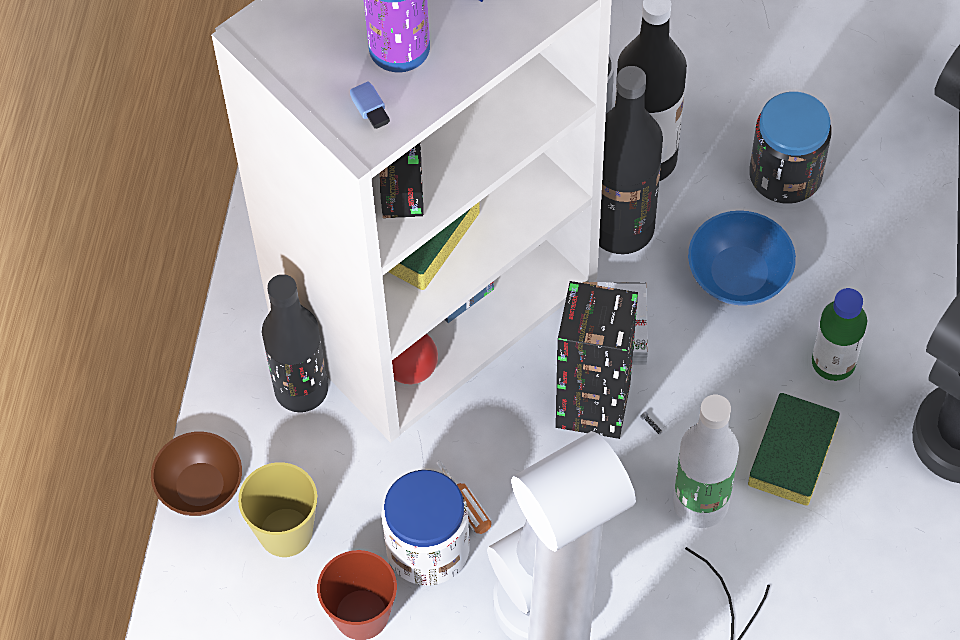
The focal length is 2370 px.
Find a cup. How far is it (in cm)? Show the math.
Position in the image: (279, 507)
Endpoints: (277, 462), (277, 556)
Apparent span = 556 − 462 = 94 px
True span ≈ 10.2 cm
Depth = focal length × true span ÷ apparent span = 2370 × 10.2 ÷ 94 = 257.2 cm
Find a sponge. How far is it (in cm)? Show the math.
Position in the image: (793, 449)
Endpoints: (776, 495), (810, 402)
Apparent span = √((810 − 776)² + (495 − 402)²) = 99 px
True span ≈ 11.0 cm
Depth = focal length × true span ÷ apparent span = 2370 × 11.0 ÷ 99 = 263.3 cm
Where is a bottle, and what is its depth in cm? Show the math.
Position in the image: (293, 348)
Endpoints: (265, 348), (319, 338)
Apparent span = √((319 − 265)² + (348 − 338)²) = 55 px
True span ≈ 5.8 cm
Depth = focal length × true span ÷ apparent span = 2370 × 5.8 ÷ 55 = 249.9 cm
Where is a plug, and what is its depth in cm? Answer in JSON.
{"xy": [370, 104], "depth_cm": 212.5}
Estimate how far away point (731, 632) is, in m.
2.472
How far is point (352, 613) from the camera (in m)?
2.488
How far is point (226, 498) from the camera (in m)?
2.540
